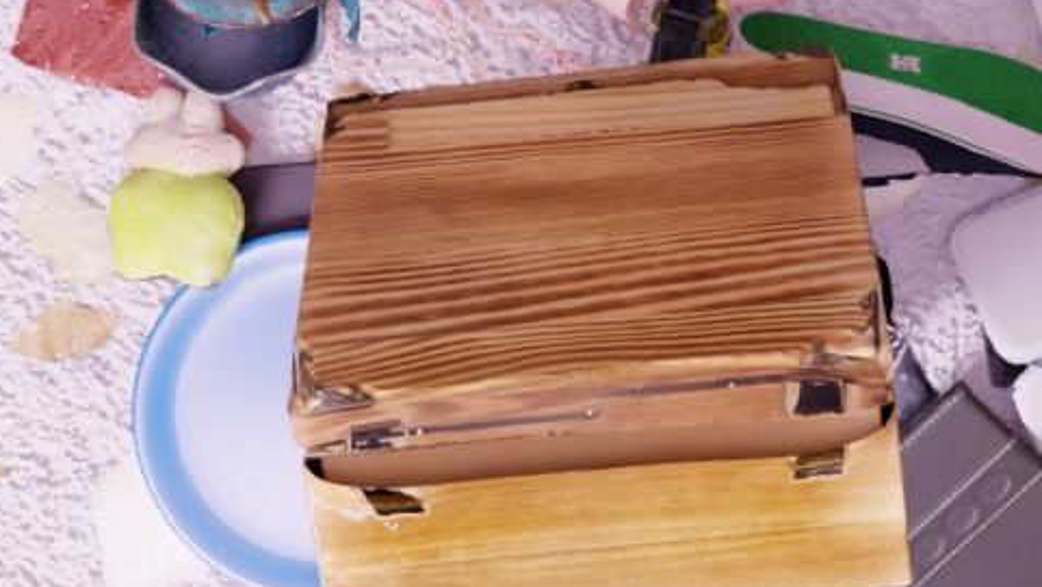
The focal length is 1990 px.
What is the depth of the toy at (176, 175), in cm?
114.0
